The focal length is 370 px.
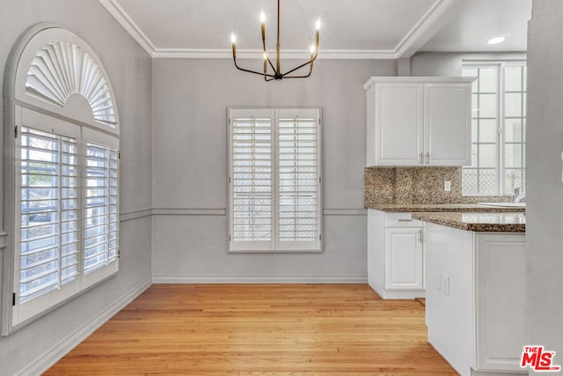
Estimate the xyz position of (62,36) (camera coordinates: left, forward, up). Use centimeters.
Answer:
(145, 246, 100)

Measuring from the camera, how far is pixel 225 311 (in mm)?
3428

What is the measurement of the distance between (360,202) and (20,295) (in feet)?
11.2

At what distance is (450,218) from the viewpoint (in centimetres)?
238

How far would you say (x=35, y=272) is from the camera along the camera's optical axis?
219cm

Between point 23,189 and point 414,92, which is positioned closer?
point 23,189

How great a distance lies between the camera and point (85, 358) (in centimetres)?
250

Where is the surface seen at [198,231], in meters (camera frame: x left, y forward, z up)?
(0.99, 4.43, -0.51)

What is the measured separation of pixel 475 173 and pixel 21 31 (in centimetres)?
453

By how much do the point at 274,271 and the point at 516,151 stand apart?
3.24m

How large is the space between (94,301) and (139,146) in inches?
66.1

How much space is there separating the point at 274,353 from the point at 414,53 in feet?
11.8

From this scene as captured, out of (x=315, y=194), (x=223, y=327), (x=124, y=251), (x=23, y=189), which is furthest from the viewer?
(x=315, y=194)

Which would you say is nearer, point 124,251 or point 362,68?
point 124,251

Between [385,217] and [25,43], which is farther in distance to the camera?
[385,217]

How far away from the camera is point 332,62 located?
4430 millimetres

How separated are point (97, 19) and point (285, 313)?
117 inches

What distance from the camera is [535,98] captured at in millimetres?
967

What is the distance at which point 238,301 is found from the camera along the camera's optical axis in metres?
3.72

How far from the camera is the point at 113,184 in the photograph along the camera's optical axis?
3254mm

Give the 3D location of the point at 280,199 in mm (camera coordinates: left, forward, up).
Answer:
(15, 4332, -134)

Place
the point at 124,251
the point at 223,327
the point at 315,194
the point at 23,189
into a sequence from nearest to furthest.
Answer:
the point at 23,189, the point at 223,327, the point at 124,251, the point at 315,194

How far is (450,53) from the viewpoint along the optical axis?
4.41 m
